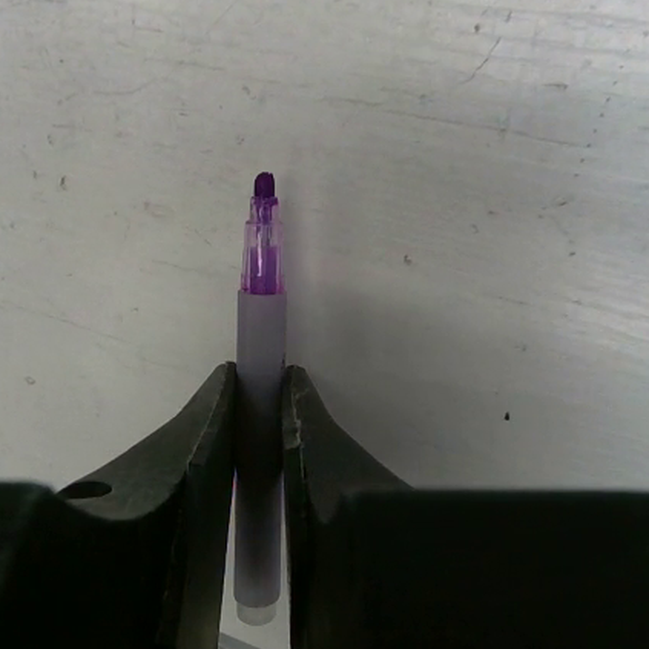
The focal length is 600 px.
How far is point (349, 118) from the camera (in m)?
0.133
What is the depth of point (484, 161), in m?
0.126
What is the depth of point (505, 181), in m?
0.126
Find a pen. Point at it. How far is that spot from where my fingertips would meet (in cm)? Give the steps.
Where the fingertips would meet: pixel (261, 382), depth: about 14.9 cm
Pen: pixel (261, 318), depth: about 13.1 cm
Forward = object depth - fingertip depth = 13.1 - 14.9 = -1.8 cm
Right of the fingertips: about 0.1 cm
Down from the fingertips: about -1.6 cm
Total distance = sqrt(forward^2 + right^2 + down^2) = sqrt((-1.8)^2 + 0.1^2 + (-1.6)^2) = 2.4 cm
